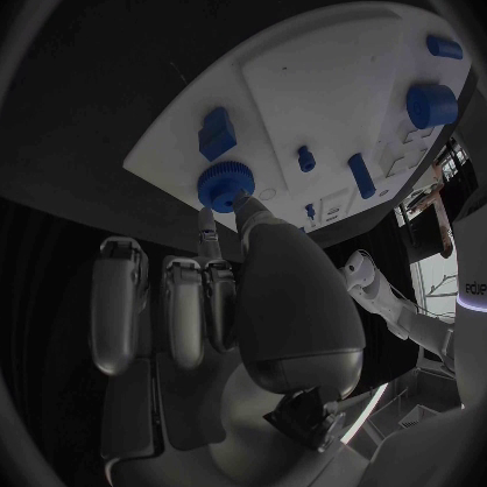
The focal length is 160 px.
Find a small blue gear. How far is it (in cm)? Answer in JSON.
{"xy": [217, 186], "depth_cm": 14.4}
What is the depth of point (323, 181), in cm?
16.3
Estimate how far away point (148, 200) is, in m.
0.167
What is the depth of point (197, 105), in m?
0.086
